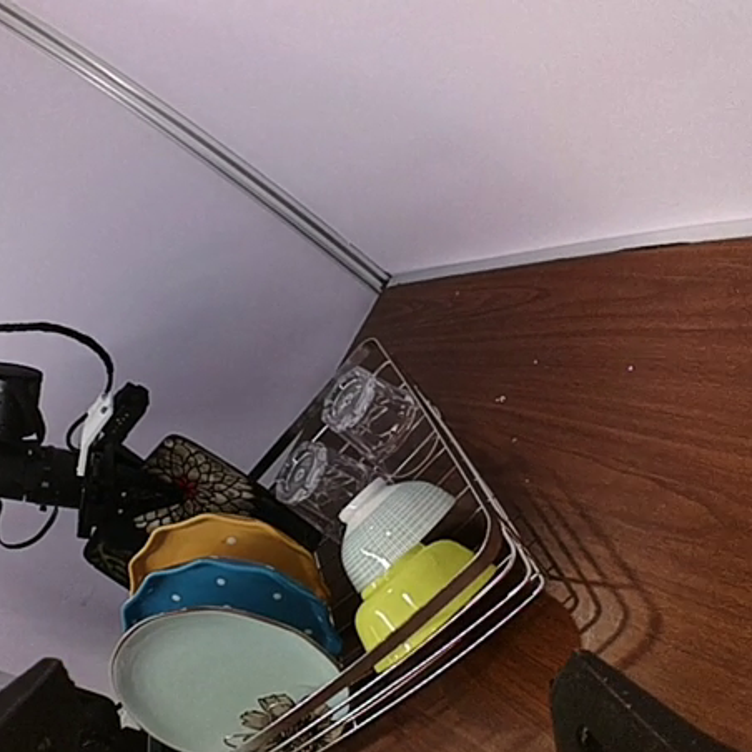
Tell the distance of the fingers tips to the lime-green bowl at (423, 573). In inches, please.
11
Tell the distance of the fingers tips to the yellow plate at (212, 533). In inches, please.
16
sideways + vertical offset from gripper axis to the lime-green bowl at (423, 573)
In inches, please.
right: 3, then down: 6
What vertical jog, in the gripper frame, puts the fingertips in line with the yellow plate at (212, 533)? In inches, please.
down: 9
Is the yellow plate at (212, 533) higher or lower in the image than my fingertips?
higher
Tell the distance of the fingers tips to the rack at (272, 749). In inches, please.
14
